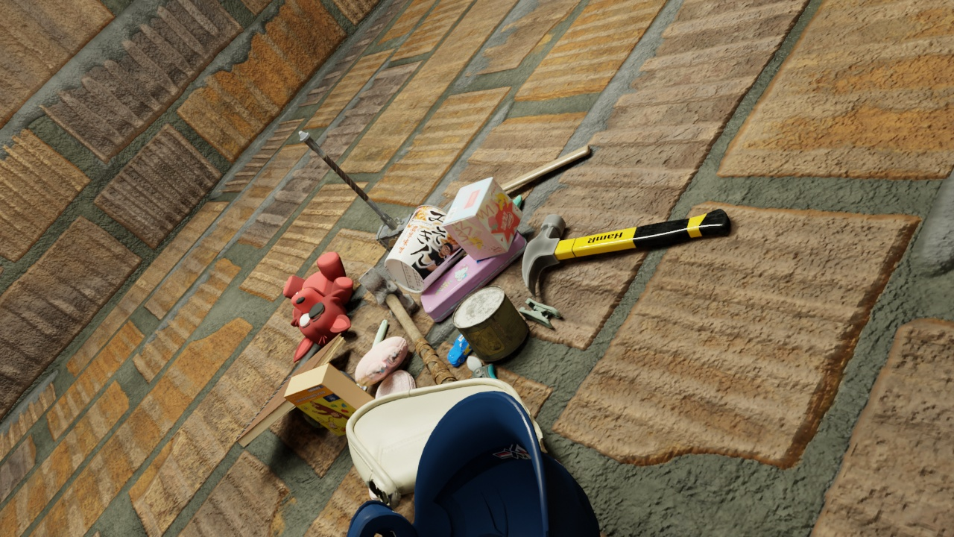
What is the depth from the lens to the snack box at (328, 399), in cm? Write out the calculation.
Opposite edges: (287, 387), (345, 433)
Real span across the view ≈ 12.1 cm
Apparent span = √((345 − 287)² + (433 − 387)²) = 74 px
Focal length ≈ 680 px
Distance from the camera = focal length × real span / apparent span = 680 × 12.1 / 74 = 111.2 cm
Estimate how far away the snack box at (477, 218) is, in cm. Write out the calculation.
Opposite edges: (458, 191), (509, 249)
Real span across the view ≈ 13.0 cm
Apparent span = √((509 − 458)² + (249 − 191)²) = 77 px
Distance from the camera = focal length × real span / apparent span = 680 × 13.0 / 77 = 114.8 cm
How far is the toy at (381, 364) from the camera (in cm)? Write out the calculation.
Opposite edges: (358, 384), (404, 338)
Real span across the view ≈ 10.9 cm
Apparent span = √((404 − 358)² + (384 − 338)²) = 65 px
Distance from the camera = focal length × real span / apparent span = 680 × 10.9 / 65 = 114.0 cm
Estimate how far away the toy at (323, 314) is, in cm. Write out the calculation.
Opposite edges: (336, 252), (293, 361)
Real span across the view ≈ 23.8 cm
Apparent span = √((336 − 293)² + (361 − 252)²) = 117 px
Distance from the camera = focal length × real span / apparent span = 680 × 23.8 / 117 = 138.3 cm
